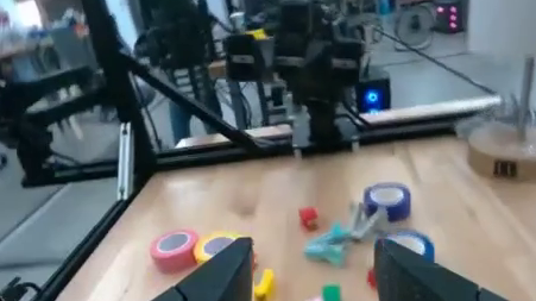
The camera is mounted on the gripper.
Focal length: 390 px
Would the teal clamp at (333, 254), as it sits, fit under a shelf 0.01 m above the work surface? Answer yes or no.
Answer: no
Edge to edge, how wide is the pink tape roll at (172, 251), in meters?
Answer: Approximately 0.05 m.
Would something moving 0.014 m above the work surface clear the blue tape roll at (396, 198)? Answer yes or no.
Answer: no
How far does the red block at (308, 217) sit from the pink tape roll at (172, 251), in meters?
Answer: Roughly 0.18 m.
